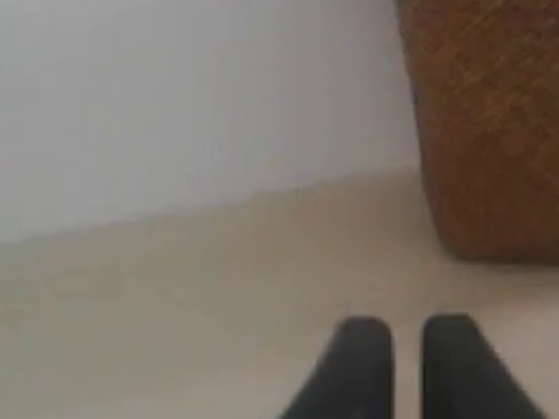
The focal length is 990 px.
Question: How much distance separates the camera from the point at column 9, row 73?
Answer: 66 cm.

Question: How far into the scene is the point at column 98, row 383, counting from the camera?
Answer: 57 cm.

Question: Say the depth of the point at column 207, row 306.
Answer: 62 cm.

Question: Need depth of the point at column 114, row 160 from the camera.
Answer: 70 cm.

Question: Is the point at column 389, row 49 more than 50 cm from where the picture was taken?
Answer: Yes.

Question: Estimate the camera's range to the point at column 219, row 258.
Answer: 67 cm.

